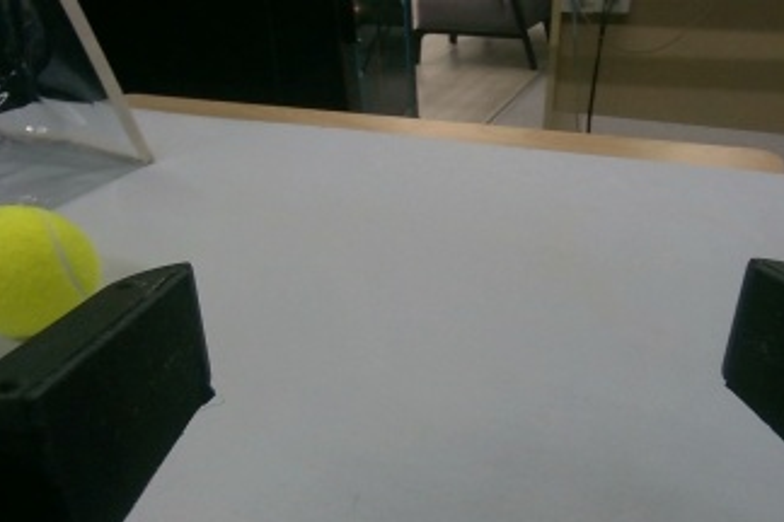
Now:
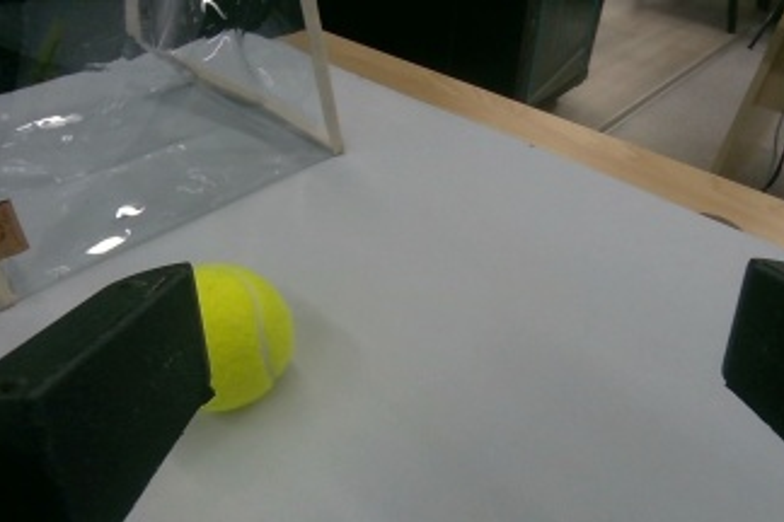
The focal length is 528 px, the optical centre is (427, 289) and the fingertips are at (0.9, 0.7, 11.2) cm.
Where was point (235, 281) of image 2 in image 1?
[23, 211]
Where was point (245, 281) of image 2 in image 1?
[38, 213]
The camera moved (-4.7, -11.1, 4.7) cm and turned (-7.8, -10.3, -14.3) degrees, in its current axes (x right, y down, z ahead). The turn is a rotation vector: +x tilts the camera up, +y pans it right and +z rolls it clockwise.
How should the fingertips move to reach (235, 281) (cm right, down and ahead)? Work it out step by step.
In image 1: (23, 211)
Lens distortion: small
Corrected for the turn = (23, 211) rotated by (7.8, 10.3, 14.3) degrees = (180, 68)
Parallax in y = 68 - 281 = -213 px
Pixels from centre = 68 - 289 = -221 px
Depth = (focal length × move down - pixels from centre × move ahead) / parallax = (528 × (-11.1) - (-221) × 4.7) / (-213) = (-5860.8 - (-1038.7)) / (-213) = -4822.1 / (-213) = 22.6 cm
Right of the camera = (x - centre x) × depth / focal length = (235 - 427) × 22.6 / 528 = -8.2 cm
Down from the camera = (y - centre y) × depth / focal length = (281 - 289) × 22.6 / 528 = -0.3 cm
From the fingertips = (right, down, depth) - fingertips = (-8.2, -0.3, 22.6) - (0.9, 0.7, 11.2) = (-9.1, -1.0, 11.4) cm
Would the fingertips close on that exact spot? no
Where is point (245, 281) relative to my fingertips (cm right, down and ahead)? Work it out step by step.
In image 1: (38, 213)
Lens distortion: small
Corrected for the turn = (38, 213) rotated by (7.8, 10.3, 14.3) degrees = (192, 72)
Parallax in y = 72 - 281 = -209 px
Pixels from centre = 72 - 289 = -217 px
Depth = (focal length × move down - pixels from centre × move ahead) / parallax = (528 × (-11.1) - (-217) × 4.7) / (-209) = (-5860.8 - (-1019.9)) / (-209) = -4840.9 / (-209) = 23.2 cm
Right of the camera = (x - centre x) × depth / focal length = (245 - 427) × 23.2 / 528 = -8.0 cm
Down from the camera = (y - centre y) × depth / focal length = (281 - 289) × 23.2 / 528 = -0.4 cm
From the fingertips = (right, down, depth) - fingertips = (-8.0, -0.4, 23.2) - (0.9, 0.7, 11.2) = (-8.9, -1.1, 12.0) cm
Would the fingertips close on that exact spot? no
